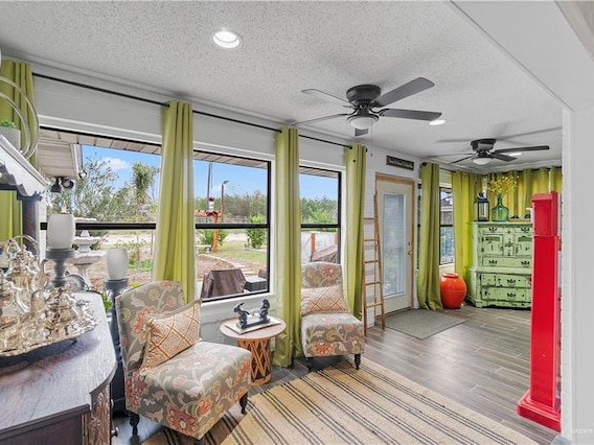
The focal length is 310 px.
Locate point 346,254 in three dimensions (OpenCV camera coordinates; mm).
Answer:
(657, 420, 4041)

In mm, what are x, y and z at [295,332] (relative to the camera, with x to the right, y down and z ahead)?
(-15, 1199, 3334)

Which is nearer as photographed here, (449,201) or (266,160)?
(266,160)

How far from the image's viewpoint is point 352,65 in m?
2.14

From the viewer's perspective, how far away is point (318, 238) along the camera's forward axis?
4.20 metres

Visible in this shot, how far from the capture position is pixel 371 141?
14.1 feet

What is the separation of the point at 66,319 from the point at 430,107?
3131 millimetres

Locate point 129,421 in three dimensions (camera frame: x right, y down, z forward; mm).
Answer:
(-1244, 1480, 2276)

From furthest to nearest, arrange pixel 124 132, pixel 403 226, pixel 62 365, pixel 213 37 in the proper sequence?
1. pixel 403 226
2. pixel 124 132
3. pixel 213 37
4. pixel 62 365

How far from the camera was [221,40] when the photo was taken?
6.13ft

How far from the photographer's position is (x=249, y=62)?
2132 mm

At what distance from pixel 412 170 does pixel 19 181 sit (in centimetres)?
505

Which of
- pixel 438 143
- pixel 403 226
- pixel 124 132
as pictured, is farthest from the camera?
pixel 403 226

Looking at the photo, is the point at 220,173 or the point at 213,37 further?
the point at 220,173

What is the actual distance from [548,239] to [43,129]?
156 inches

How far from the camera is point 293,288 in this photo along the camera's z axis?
335 centimetres

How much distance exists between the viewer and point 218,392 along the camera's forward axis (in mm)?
2020

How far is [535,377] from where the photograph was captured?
2.41 meters

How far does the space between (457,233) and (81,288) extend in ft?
18.8

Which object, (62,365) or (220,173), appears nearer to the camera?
(62,365)

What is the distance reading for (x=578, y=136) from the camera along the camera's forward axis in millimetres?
1747

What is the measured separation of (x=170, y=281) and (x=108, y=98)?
1539 millimetres

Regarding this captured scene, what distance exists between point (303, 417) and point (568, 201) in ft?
7.66
